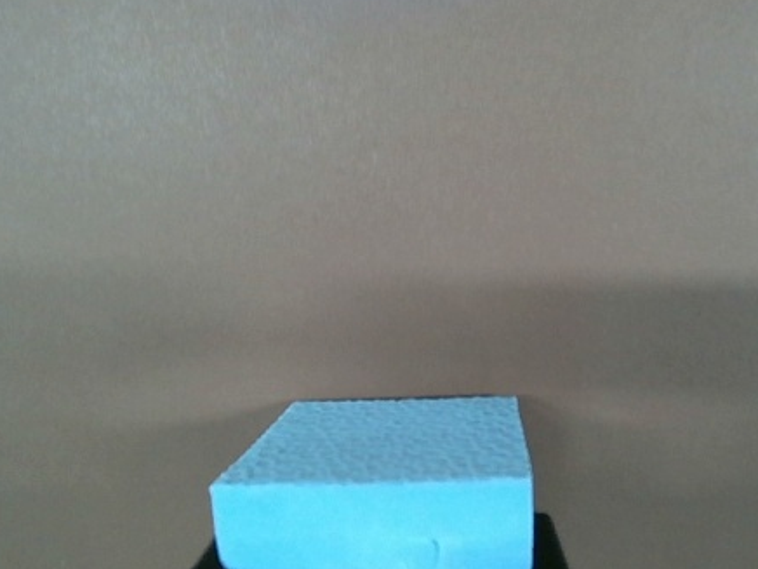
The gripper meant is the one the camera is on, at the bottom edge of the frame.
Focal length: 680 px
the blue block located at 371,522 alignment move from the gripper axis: Left by 0 cm; up by 2 cm.
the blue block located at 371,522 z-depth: 12 cm.
